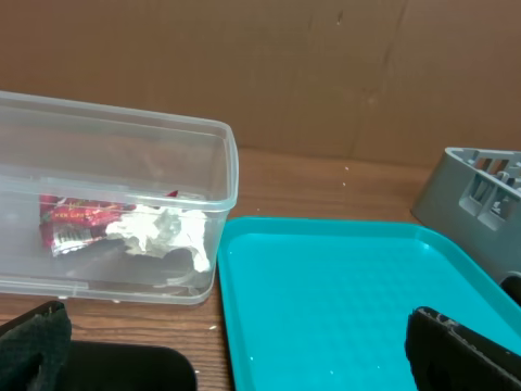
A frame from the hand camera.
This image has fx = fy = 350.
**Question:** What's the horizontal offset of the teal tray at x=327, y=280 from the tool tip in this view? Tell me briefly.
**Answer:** From here, 90 mm right.

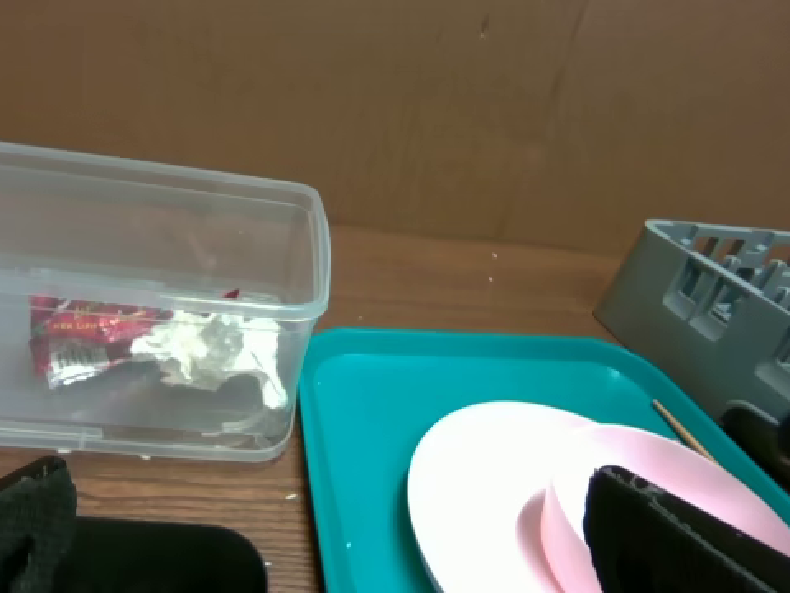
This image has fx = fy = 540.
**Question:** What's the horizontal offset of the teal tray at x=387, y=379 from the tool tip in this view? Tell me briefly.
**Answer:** From here, 40 mm right.

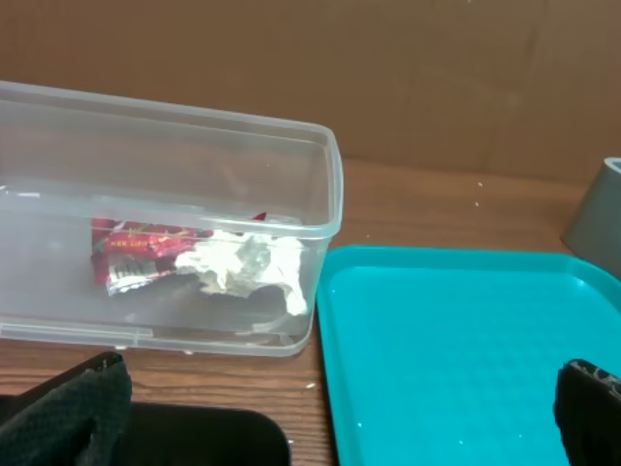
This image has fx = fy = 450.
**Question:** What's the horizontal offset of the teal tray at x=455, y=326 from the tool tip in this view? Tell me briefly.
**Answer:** From here, 90 mm right.

